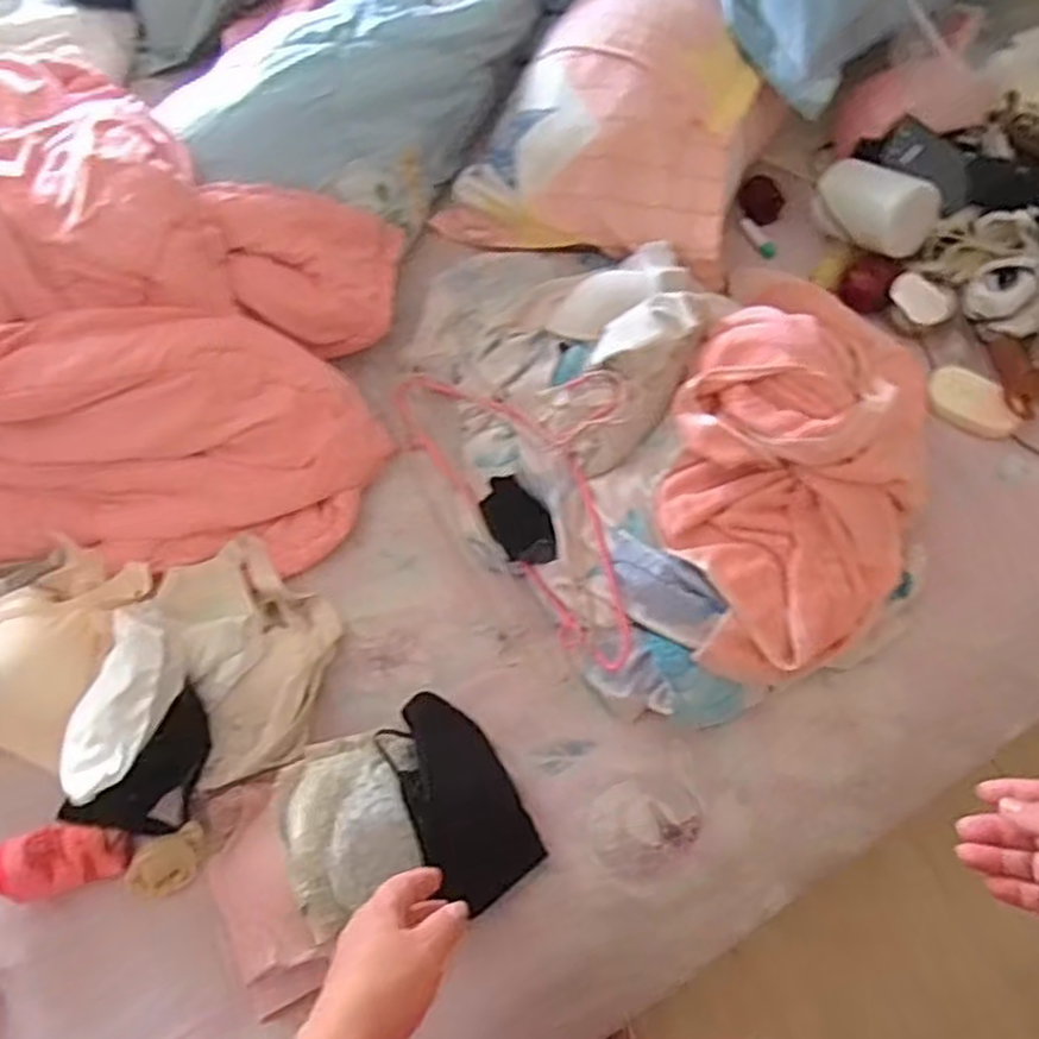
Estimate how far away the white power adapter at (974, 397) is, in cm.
98.1
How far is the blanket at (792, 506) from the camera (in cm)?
84.2
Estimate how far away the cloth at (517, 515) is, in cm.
92.5
